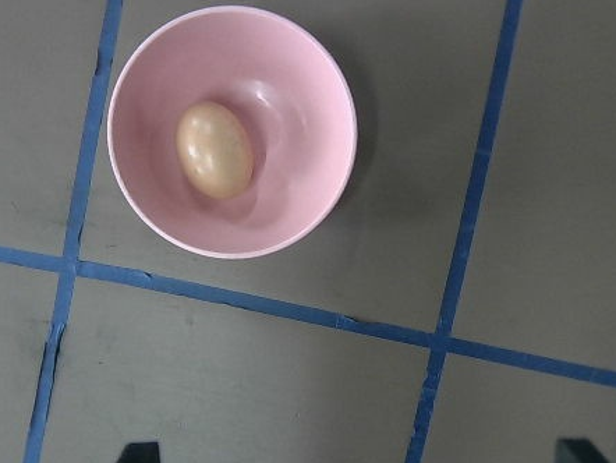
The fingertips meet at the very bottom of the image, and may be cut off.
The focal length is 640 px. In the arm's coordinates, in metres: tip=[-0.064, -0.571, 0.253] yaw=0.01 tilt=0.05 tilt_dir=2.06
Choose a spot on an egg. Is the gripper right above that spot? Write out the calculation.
Egg: at (213, 148)
Where the gripper would land: (333, 292)
Offset right in the image: about -0.068 m
Offset up in the image: about 0.089 m
Image right, in the arm's axes = (cos(yaw), sin(yaw)) = (cos(0.01), sin(0.01)) = (1.000, 0.010)
Image up, in the arm's axes = (-sin(yaw), cos(yaw)) = (-0.010, 1.000)
Move = offset right * image right + offset up * image up = -0.068 * (1.000, 0.010) + 0.089 * (-0.010, 1.000) = (-0.069, 0.088) m
Goal = tip + move = (-0.064, -0.571) + (-0.069, 0.088) = (-0.133, -0.483) m
Length of the move = sqrt((-0.069)^2 + 0.088^2) = 0.112 m
Lined up (within 0.02 m)? 0.112 >= 0.02, so no
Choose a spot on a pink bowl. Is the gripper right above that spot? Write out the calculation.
Pink bowl: at (248, 60)
Where the gripper would land: (333, 292)
Offset right in the image: about -0.049 m
Offset up in the image: about 0.140 m
Image right, in the arm's axes = (cos(yaw), sin(yaw)) = (cos(0.01), sin(0.01)) = (1.000, 0.010)
Image up, in the arm's axes = (-sin(yaw), cos(yaw)) = (-0.010, 1.000)
Move = offset right * image right + offset up * image up = -0.049 * (1.000, 0.010) + 0.140 * (-0.010, 1.000) = (-0.050, 0.140) m
Goal = tip + move = (-0.064, -0.571) + (-0.050, 0.140) = (-0.114, -0.431) m
Length of the move = sqrt((-0.050)^2 + 0.140^2) = 0.149 m
Lined up (within 0.02 m)? 0.149 >= 0.02, so no
